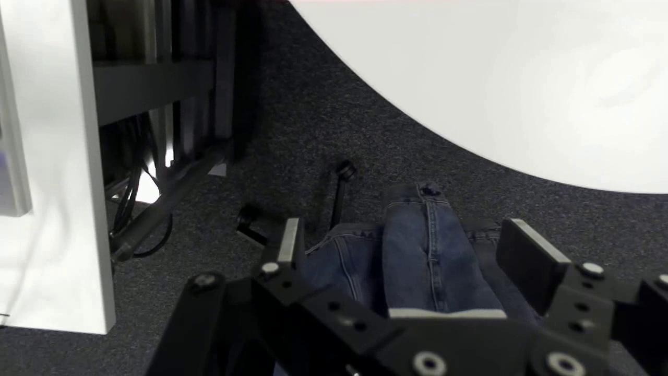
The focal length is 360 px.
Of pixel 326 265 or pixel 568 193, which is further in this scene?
pixel 568 193

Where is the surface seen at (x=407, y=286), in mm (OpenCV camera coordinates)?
(105, 131, 472)

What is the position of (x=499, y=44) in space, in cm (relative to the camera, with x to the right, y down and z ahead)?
(18.5, -15.5, 38.6)

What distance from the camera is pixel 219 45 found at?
3.262 ft

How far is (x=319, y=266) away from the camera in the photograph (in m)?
0.493

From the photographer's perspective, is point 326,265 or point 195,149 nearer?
point 326,265

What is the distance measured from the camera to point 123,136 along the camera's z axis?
2.543 ft

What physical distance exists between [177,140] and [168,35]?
0.294 m

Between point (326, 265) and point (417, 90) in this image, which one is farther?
point (326, 265)

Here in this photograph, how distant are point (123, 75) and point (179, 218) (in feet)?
2.601

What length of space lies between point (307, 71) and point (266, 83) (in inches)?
5.15

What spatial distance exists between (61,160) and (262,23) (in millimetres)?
787

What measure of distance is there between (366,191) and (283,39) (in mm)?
552

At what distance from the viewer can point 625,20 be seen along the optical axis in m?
0.377

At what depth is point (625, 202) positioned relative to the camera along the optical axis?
4.136 ft

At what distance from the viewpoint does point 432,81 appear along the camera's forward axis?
39.9cm

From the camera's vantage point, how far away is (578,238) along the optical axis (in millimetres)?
1308

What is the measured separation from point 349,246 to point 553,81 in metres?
0.325

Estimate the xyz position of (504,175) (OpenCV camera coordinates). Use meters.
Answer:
(0.598, -0.042, 1.216)

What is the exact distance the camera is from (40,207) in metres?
0.419

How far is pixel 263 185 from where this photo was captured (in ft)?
3.999

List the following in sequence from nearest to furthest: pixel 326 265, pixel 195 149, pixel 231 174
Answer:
pixel 326 265, pixel 195 149, pixel 231 174

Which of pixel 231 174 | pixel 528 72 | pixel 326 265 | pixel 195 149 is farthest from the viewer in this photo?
pixel 231 174
